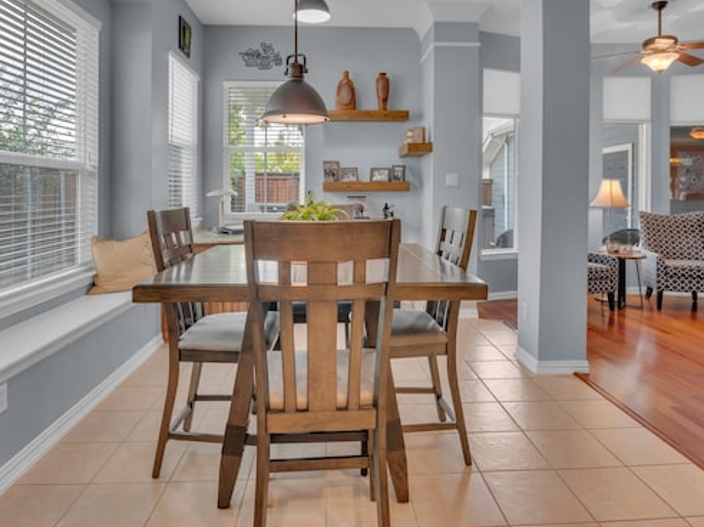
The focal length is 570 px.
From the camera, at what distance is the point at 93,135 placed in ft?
12.1

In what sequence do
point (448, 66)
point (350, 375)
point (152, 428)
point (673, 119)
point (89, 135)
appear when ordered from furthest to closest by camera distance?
1. point (673, 119)
2. point (448, 66)
3. point (89, 135)
4. point (152, 428)
5. point (350, 375)

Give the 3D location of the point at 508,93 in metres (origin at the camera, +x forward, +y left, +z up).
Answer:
(6.10, -1.68, 1.83)

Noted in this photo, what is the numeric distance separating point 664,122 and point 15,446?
673cm

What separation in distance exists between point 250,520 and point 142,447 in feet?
2.67

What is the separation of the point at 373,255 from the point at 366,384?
0.43 m

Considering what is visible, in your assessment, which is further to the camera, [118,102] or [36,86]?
[118,102]

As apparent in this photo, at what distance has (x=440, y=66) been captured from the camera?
5.18 metres

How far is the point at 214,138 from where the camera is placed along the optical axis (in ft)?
18.7

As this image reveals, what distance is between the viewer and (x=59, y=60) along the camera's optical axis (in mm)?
3234

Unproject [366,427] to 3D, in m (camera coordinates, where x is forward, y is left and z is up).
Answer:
(1.68, -0.04, -0.48)

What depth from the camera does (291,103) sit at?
118 inches

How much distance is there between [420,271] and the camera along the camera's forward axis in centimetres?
222

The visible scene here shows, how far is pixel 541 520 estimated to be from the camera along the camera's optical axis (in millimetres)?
1978

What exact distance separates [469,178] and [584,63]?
6.05 ft

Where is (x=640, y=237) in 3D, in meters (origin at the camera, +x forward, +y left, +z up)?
(6.22, -3.16, 0.29)

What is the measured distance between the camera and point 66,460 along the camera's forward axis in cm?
243

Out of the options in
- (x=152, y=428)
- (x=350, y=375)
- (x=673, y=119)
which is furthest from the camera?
(x=673, y=119)

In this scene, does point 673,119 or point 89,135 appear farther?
point 673,119

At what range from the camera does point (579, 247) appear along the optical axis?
143 inches

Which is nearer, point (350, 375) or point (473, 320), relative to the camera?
point (350, 375)

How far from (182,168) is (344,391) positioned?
401 centimetres

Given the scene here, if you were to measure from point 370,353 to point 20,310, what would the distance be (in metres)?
1.84
